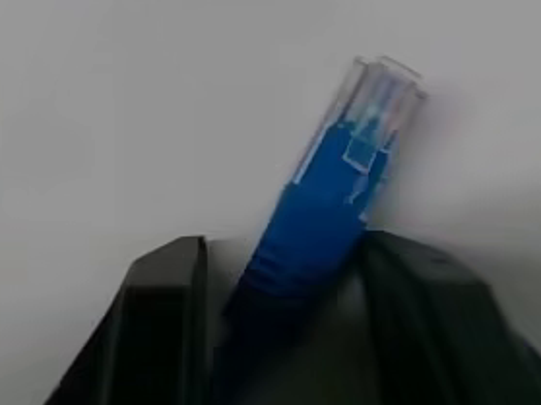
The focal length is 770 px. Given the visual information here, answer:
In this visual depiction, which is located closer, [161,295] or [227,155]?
[161,295]

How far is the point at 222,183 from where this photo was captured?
0.113 meters

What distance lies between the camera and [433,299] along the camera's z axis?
7.6 cm

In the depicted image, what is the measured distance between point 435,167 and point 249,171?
27 millimetres

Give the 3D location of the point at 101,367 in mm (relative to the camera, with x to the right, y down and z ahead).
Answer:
(-16, 16, 72)

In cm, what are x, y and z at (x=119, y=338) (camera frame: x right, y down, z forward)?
(-1.5, 1.3, 7.3)

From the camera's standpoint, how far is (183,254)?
0.093 metres

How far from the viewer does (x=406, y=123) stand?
0.371 ft

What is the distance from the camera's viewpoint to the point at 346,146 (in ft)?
0.353

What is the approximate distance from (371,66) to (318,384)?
0.156ft

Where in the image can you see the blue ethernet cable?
[315, 219]

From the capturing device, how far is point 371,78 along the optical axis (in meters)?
0.114

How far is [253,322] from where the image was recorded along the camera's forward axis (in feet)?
0.328

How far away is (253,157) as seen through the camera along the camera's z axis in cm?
11.5

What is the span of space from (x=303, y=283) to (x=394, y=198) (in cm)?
2.0
